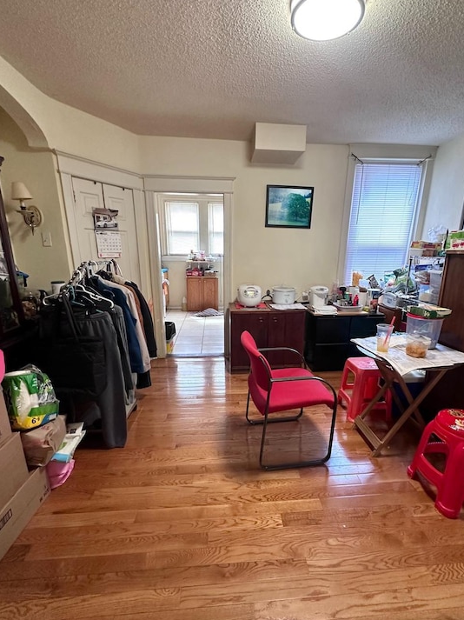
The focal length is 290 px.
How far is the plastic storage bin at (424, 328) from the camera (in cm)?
204.9
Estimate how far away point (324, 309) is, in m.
3.295
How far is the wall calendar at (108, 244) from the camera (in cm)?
303.9
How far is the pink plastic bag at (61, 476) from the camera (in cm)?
174.7
